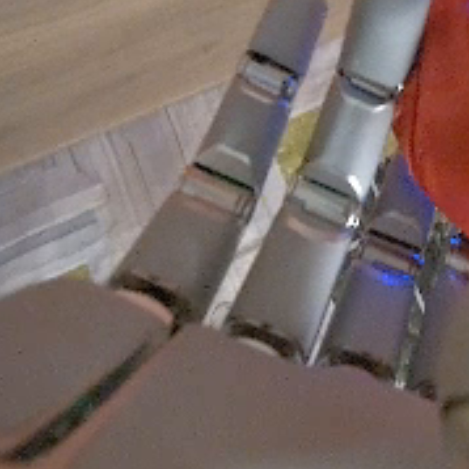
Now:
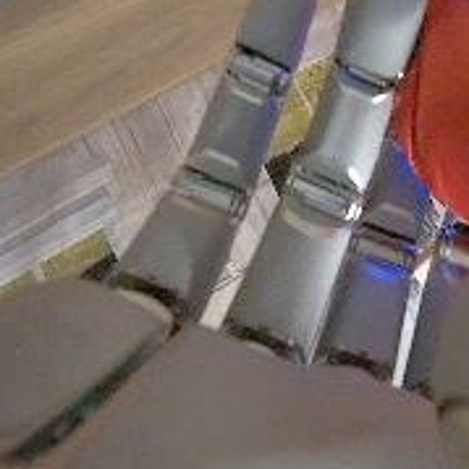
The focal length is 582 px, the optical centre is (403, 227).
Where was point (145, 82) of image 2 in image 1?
[156, 91]
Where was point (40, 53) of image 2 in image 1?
[26, 54]
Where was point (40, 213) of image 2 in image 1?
[8, 238]
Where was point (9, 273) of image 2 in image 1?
out of view
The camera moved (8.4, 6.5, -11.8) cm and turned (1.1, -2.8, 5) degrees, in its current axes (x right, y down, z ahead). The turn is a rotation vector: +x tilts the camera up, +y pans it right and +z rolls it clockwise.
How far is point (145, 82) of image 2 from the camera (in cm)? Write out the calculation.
Match in image 1: (156, 91)
Lens distortion: small, but non-square pixels can throw off triangulation
Depth ~ 62.5 cm
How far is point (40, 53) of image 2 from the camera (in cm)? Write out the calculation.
Match in image 1: (26, 54)
Lens distortion: small, but non-square pixels can throw off triangulation
Depth ~ 50.0 cm
